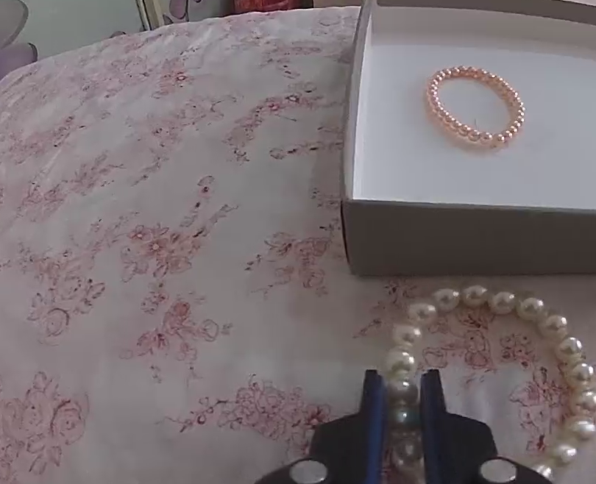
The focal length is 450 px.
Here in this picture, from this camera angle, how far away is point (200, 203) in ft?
0.64

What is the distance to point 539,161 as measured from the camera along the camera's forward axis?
0.18 m

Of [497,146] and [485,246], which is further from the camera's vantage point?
[497,146]

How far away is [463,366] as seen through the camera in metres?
0.13

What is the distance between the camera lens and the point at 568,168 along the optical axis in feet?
0.57

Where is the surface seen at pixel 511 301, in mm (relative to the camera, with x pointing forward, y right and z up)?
(136, 69, -19)

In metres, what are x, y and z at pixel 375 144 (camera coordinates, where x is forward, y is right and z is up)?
(0.198, 0.034, 0.044)

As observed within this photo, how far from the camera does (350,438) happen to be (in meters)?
0.09

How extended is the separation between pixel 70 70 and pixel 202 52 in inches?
5.76

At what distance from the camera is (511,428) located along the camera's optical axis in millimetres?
110

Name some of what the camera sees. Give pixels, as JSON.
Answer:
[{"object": "peach-pink bead bracelet", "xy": [475, 107]}]

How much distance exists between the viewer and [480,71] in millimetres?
225

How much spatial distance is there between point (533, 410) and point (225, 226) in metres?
0.13

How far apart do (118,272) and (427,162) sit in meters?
0.14

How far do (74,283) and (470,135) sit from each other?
185 mm

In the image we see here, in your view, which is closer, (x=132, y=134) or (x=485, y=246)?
(x=485, y=246)

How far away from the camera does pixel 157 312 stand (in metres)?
0.16

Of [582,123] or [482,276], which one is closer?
[482,276]
